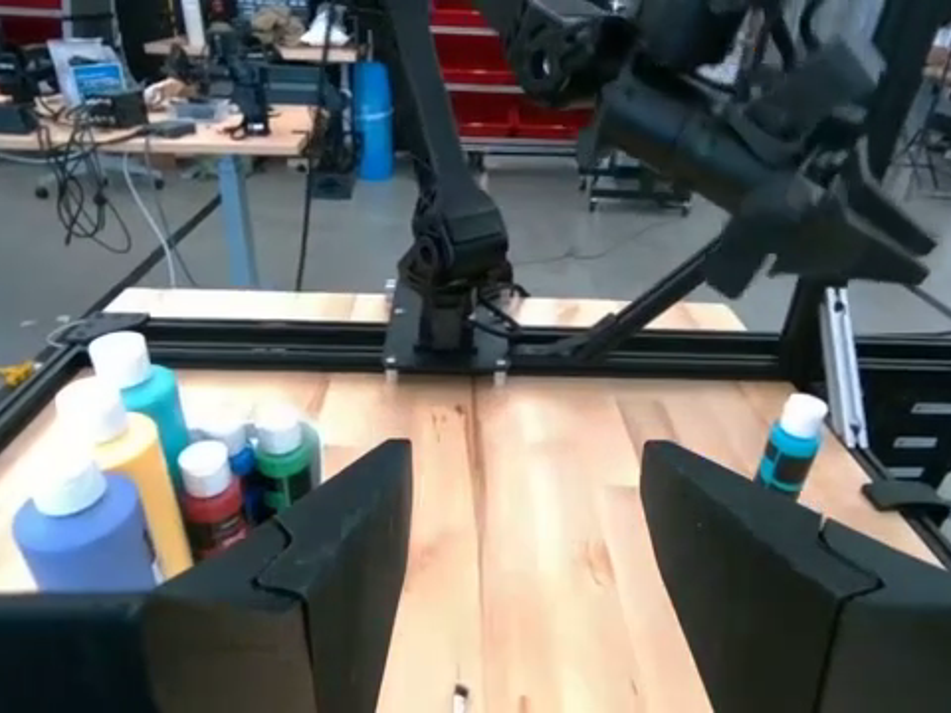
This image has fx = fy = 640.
**Question:** in this photo, which way does the white-capped blue bottle at (795, 436) have to slide to end up at the teal bottle at (143, 383): right or left?
**Answer:** left

**Question:** Determine whether the yellow bottle at (117, 432) lies to the right or left of the gripper in image coordinates.
**Answer:** left

**Question:** Tell me if the fingertips are on the left or right side of the green bottle at (284, 454) as seen in the image.
**Answer:** right

